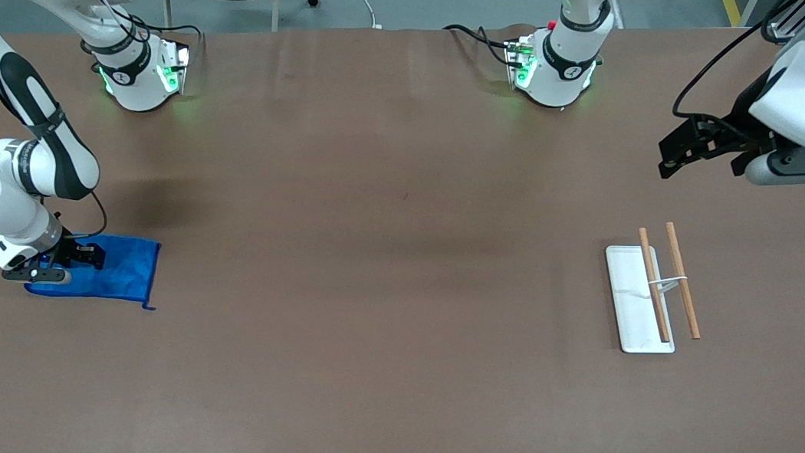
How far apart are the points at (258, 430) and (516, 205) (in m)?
0.772
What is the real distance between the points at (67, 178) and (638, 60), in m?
1.408
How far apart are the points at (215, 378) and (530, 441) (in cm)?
65.9
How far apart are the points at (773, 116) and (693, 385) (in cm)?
79.1
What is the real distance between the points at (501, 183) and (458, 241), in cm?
19.0
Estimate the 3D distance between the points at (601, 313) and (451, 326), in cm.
33.1
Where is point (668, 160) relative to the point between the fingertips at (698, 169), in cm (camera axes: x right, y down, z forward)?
-7.2, 0.0, -5.1
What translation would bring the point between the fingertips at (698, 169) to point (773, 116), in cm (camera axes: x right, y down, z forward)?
-7.8, -0.9, -20.2
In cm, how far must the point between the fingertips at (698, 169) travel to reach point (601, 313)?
52.3
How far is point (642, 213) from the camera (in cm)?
117.5
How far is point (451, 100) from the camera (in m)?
1.299
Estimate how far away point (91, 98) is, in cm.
131.6
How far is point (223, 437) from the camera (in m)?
1.018
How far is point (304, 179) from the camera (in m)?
1.228
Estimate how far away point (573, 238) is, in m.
1.157
